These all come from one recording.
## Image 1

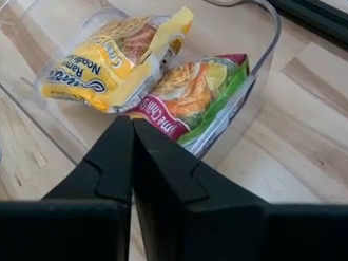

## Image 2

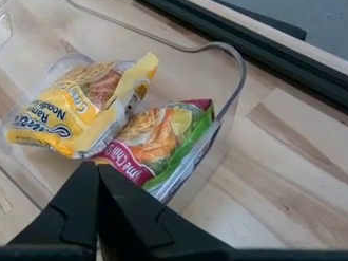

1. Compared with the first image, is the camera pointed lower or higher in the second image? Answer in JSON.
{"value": "higher"}
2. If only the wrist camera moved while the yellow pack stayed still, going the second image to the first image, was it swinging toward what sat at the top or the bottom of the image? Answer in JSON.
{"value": "the bottom"}
